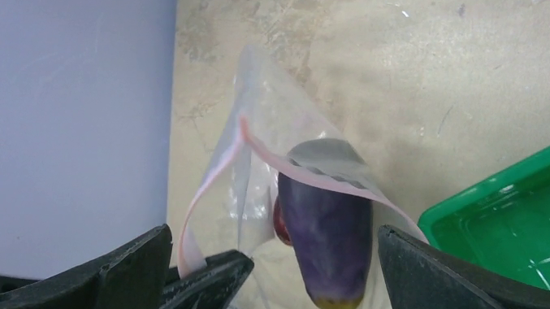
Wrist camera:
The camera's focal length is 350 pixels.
Aligning the TCP with the green tray at (527, 224) requires a shift to the right.
Looking down the gripper's axis, the fingertips are behind the green tray at (527, 224) by 8.4 cm.
